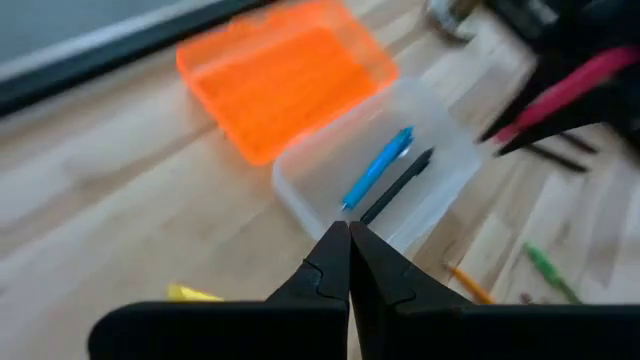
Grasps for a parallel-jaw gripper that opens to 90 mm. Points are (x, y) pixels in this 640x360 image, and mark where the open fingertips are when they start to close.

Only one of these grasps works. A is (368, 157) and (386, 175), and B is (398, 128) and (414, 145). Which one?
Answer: A

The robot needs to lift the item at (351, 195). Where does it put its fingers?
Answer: [[366, 153], [390, 177]]

